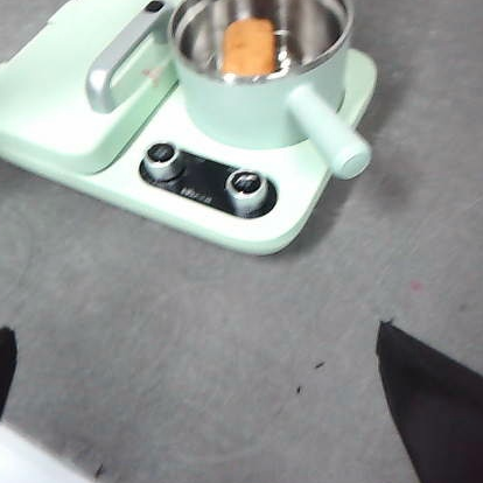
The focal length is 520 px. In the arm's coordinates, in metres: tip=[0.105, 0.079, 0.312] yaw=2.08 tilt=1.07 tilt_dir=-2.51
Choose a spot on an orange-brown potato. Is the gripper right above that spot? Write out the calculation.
Orange-brown potato: pixel (247, 46)
Going straight down, the gripper lands: below the image
Gap right in the image: about 0.013 m
Gap up in the image: about 0.334 m
Image right, in the arm's axes = (cos(yaw), sin(yaw)) = (cos(2.08), sin(2.08)) = (-0.487, 0.873)
Image up, in the arm's axes = (-sin(yaw), cos(yaw)) = (-0.873, -0.487)
Move = gap right * image right + gap up * image up = 0.013 * (-0.487, 0.873) + 0.334 * (-0.873, -0.487) = (-0.298, -0.151) m
New position = tip + move = (0.105, 0.079) + (-0.298, -0.151) = (-0.193, -0.072) m
Length of the move = sqrt((-0.298)^2 + (-0.151)^2) = 0.334 m
Lined up (within 0.02 m)? 0.334 >= 0.02, so no
